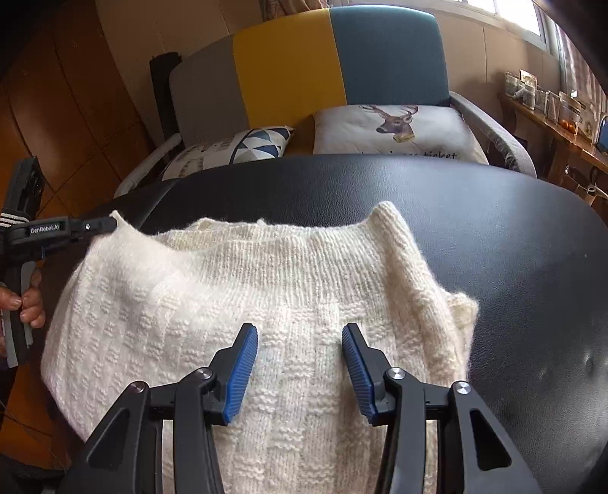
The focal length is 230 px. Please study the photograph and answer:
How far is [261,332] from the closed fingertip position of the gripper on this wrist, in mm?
23

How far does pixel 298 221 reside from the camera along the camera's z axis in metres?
0.252

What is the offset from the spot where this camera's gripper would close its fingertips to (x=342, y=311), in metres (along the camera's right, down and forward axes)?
(0.025, -0.008, 0.006)

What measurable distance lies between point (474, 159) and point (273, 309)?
25.31 inches

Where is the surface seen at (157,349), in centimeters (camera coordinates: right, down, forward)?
(-8.5, 5.1, 11.5)

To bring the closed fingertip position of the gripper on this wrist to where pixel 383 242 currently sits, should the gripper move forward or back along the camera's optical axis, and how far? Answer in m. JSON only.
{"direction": "forward", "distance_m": 0.032}

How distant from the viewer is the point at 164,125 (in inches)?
35.00

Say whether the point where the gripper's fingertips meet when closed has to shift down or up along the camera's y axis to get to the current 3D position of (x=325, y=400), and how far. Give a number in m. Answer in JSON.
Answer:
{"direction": "down", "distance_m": 0.030}

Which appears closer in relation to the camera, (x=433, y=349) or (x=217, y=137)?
(x=433, y=349)

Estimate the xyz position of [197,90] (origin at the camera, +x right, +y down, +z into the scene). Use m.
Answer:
(-0.428, -0.732, 0.710)

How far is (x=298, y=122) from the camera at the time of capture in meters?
0.747

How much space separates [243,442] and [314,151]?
0.669m

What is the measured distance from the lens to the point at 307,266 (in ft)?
0.549

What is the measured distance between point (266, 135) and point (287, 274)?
0.683 metres

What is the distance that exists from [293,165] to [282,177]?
0.034 meters

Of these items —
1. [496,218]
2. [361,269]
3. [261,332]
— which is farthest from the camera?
[496,218]

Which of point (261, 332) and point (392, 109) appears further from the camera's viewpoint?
point (392, 109)

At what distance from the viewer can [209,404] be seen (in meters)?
0.065

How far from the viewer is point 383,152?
525 mm

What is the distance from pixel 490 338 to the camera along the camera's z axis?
0.128 m

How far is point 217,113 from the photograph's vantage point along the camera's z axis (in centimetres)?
77.4

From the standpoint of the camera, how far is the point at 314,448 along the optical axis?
0.291ft

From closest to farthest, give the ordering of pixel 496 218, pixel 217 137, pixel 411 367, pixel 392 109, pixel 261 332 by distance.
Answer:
pixel 411 367, pixel 261 332, pixel 496 218, pixel 392 109, pixel 217 137

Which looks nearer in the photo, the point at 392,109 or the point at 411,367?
the point at 411,367

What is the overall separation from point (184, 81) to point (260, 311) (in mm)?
1097

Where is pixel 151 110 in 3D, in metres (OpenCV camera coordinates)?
(-0.939, -0.977, 1.011)

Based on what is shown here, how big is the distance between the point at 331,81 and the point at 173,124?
0.772 metres
